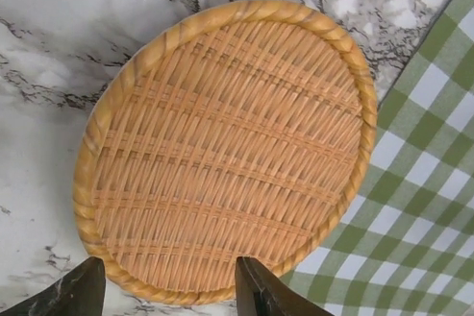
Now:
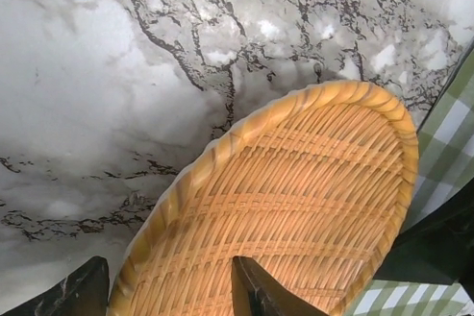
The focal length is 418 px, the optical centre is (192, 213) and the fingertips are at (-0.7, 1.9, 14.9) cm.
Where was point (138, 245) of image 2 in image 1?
[101, 106]
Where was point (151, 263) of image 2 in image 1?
[114, 132]
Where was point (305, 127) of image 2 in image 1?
[256, 41]
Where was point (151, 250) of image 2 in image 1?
[113, 118]
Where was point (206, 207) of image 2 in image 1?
[166, 96]
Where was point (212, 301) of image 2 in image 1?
[177, 201]
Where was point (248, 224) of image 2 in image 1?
[210, 131]
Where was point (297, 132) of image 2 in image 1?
[249, 44]
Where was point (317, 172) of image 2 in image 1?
[276, 95]
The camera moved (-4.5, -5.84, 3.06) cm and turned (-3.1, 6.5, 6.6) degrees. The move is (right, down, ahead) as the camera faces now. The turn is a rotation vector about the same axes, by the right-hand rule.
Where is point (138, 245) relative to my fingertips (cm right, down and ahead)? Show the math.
Match in image 1: (101, 106)
Lens distortion: small
Without the rotation = (101, 106) rotated by (3.1, -6.5, -6.6) degrees = (34, 92)
Disparity in y = 92 - 245 = -153 px
Pixels from centre = 92 - 213 = -121 px
Depth = (focal length · move down - pixels from centre · move ahead) / disparity = (418 · (-5.84) - (-121) · 3.06) / (-153) = (-2441.12 - (-370.26)) / (-153) = -2070.86 / (-153) = 13.5 cm
Right of the camera = (x - centre x) · depth / focal length = (138 - 192) · 13.5 / 418 = -1.7 cm
Down from the camera = (y - centre y) · depth / focal length = (245 - 213) · 13.5 / 418 = 1.0 cm
From the fingertips = (right, down, depth) - fingertips = (-1.7, 1.0, 13.5) - (-0.7, 1.9, 14.9) = (-1.0, -0.9, -1.4) cm
Is that point where the fingertips would close? maybe
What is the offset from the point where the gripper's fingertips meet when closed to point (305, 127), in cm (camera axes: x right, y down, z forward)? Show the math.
Match in image 1: (256, 41)
Lens distortion: small
Without the rotation = (256, 41) rotated by (3.1, -6.5, -6.6) degrees = (187, 12)
Disparity in x = 187 - 305 = -118 px
Pixels from centre = 187 - 192 = -5 px
Depth = (focal length · move right - pixels from centre · move ahead) / disparity = (418 · (-4.5) - (-5) · 3.06) / (-118) = (-1881 - (-15.3)) / (-118) = -1865.7 / (-118) = 15.8 cm
Right of the camera = (x - centre x) · depth / focal length = (305 - 192) · 15.8 / 418 = 4.3 cm
Down from the camera = (y - centre y) · depth / focal length = (127 - 213) · 15.8 / 418 = -3.3 cm
From the fingertips = (right, down, depth) - fingertips = (4.3, -3.3, 15.8) - (-0.7, 1.9, 14.9) = (5.0, -5.2, 0.9) cm
Is that point where the fingertips would close? no
